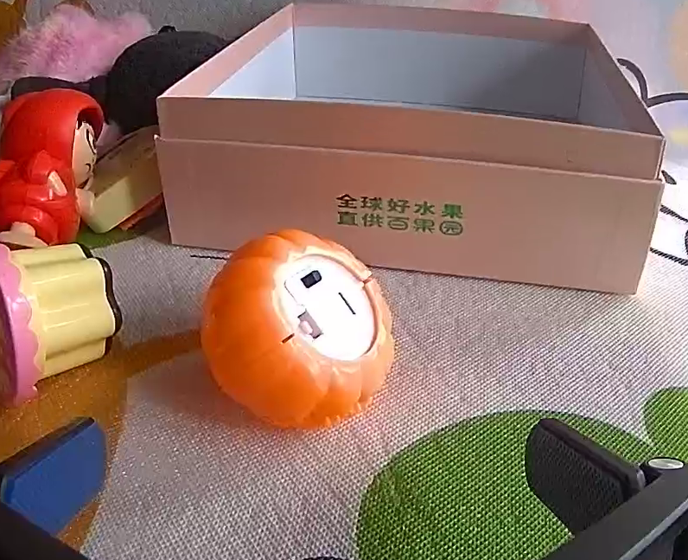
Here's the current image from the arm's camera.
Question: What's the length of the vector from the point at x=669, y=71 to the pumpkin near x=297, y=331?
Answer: Approx. 35.0cm.

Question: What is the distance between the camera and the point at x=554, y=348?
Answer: Approx. 21.9cm.

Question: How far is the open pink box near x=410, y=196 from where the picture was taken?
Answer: Approx. 23.7cm.

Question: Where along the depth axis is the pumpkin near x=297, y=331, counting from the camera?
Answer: Approx. 16.9cm.

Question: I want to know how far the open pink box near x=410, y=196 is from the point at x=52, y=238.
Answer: Approx. 14.2cm.

